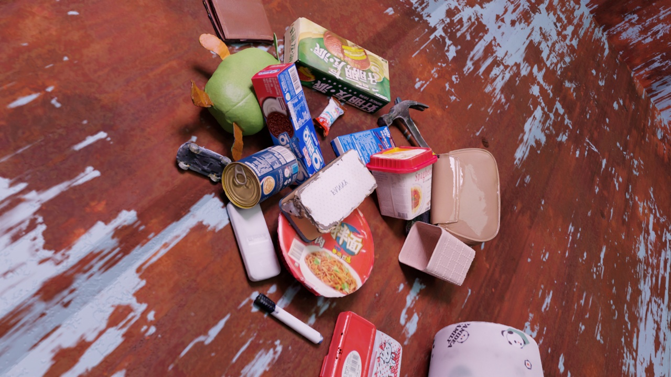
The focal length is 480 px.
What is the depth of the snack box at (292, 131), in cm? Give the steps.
Endpoints: (270, 65), (308, 179)
True size ≈ 20.2 cm
Size in pixels = √((308 - 270)² + (179 - 65)²) = 120 px
Distance = focal length · true size / size in pixels = 480 · 20.2 / 120 = 80.8 cm
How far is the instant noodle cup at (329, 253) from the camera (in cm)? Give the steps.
Endpoints: (280, 252), (374, 252)
True size ≈ 15.9 cm
Size in pixels = 374 - 280 = 94 px
Distance = focal length · true size / size in pixels = 480 · 15.9 / 94 = 81.2 cm
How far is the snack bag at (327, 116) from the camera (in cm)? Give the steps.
Endpoints: (339, 102), (320, 128)
True size ≈ 6.6 cm
Size in pixels = √((339 - 320)² + (128 - 102)²) = 32 px
Distance = focal length · true size / size in pixels = 480 · 6.6 / 32 = 99.0 cm
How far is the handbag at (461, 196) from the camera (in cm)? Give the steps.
Endpoints: (467, 148), (467, 244)
True size ≈ 20.5 cm
Size in pixels = 244 - 148 = 96 px
Distance = focal length · true size / size in pixels = 480 · 20.5 / 96 = 102.5 cm
